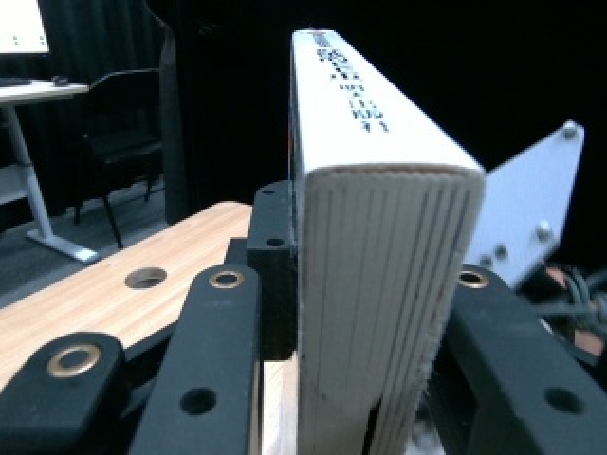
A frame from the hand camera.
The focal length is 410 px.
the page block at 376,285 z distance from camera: 5.7 cm
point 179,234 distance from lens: 60.8 cm
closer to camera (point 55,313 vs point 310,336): Point 310,336
